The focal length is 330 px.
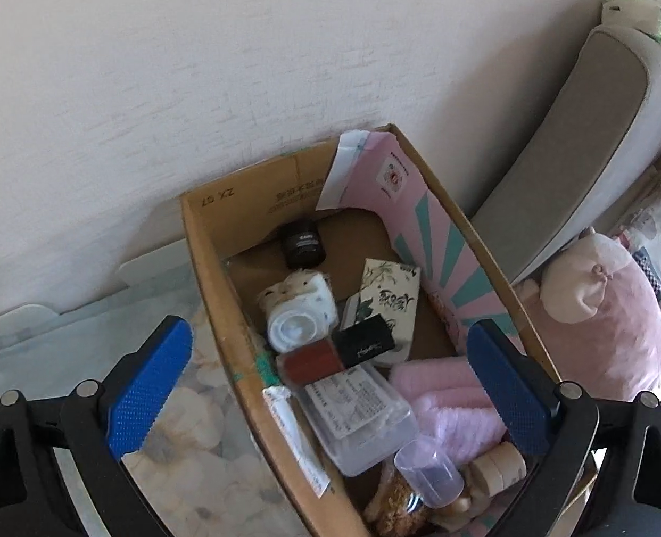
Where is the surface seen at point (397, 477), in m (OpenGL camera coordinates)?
(0.044, -0.142, -0.186)

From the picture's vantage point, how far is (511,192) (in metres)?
0.387

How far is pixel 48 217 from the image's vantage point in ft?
0.577

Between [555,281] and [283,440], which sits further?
[555,281]

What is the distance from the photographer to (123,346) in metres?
0.244

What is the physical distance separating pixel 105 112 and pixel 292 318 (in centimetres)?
19.4

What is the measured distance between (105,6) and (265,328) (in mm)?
256

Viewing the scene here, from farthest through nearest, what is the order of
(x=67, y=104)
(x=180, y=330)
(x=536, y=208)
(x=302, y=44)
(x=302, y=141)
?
1. (x=536, y=208)
2. (x=302, y=141)
3. (x=302, y=44)
4. (x=67, y=104)
5. (x=180, y=330)

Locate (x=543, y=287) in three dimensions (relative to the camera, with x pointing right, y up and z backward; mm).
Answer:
(321, -36, -424)

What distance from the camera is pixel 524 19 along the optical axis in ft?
0.670

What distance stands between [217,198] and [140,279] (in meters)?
0.114

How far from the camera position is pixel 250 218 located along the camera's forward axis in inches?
10.46

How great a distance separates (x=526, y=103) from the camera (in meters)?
0.319

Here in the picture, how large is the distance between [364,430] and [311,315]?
0.313ft

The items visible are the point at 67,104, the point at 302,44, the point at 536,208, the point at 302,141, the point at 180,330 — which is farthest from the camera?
the point at 536,208

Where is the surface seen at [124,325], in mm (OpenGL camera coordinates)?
(-184, -56, -252)

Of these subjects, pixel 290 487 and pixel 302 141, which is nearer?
pixel 290 487

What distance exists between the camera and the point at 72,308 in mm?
264

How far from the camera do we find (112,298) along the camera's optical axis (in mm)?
259

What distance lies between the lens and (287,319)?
0.812 feet

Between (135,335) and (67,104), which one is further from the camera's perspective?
(135,335)

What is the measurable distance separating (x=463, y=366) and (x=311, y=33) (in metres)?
0.257

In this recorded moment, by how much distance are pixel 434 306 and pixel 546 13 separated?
0.323 meters
